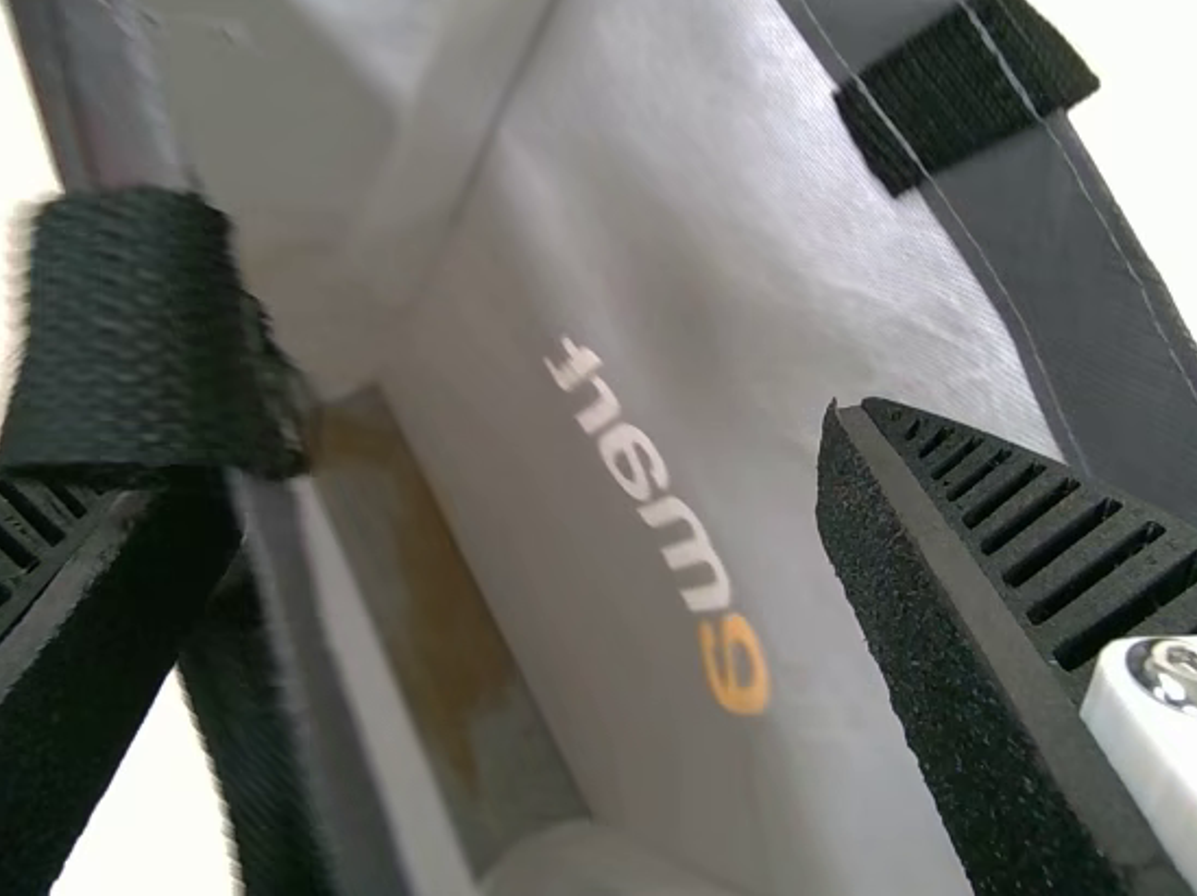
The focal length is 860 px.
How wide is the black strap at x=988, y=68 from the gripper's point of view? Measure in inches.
1.0 in.
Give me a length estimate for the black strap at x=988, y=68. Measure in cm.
4.3 cm.
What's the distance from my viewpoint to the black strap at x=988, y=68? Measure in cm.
15.7 cm.
